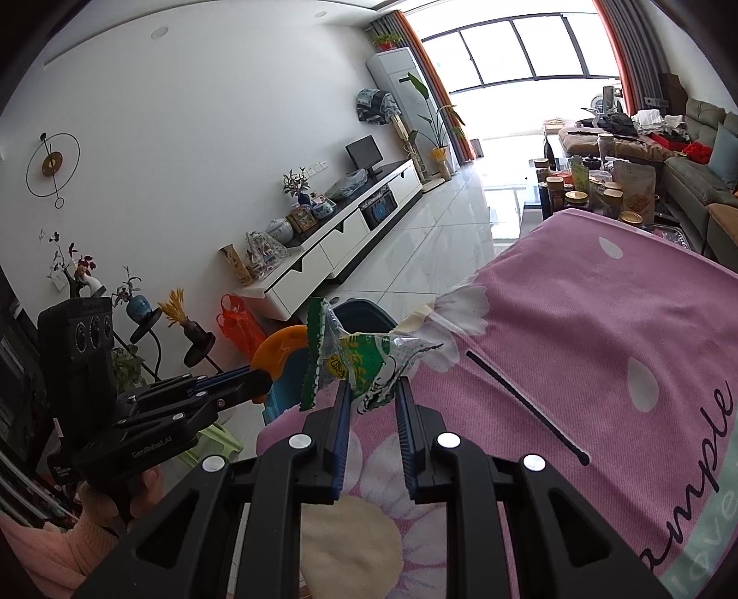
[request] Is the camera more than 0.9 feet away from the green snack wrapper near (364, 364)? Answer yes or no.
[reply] No.
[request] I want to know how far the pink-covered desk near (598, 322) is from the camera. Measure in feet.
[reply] 0.5
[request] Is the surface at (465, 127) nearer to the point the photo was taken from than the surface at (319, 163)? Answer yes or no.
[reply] No.
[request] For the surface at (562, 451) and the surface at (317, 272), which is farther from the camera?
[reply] surface at (317, 272)
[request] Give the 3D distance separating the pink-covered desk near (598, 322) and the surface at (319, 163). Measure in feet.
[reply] 7.9
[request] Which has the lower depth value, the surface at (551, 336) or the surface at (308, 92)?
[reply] surface at (551, 336)
